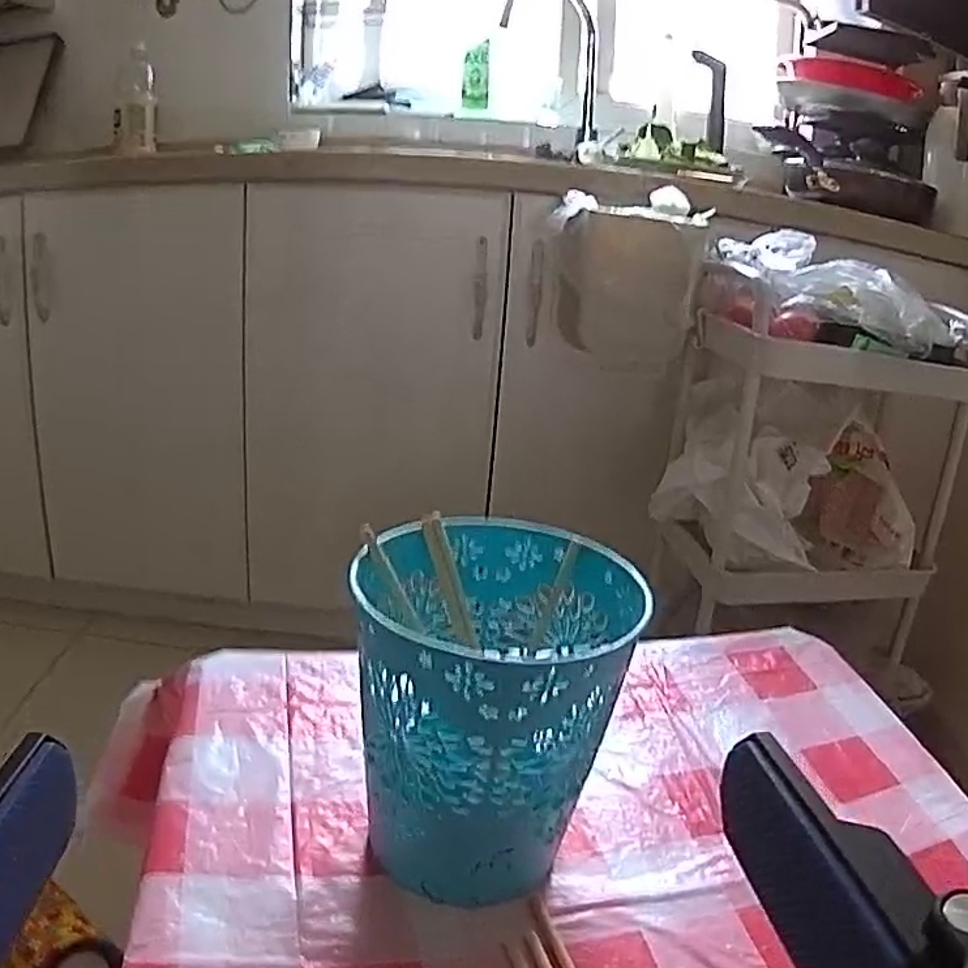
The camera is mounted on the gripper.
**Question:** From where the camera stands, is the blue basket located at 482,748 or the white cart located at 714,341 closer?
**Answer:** the blue basket

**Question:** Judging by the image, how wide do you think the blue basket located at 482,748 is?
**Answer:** 10.9cm

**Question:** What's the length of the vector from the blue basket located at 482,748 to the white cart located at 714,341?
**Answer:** 74.5cm

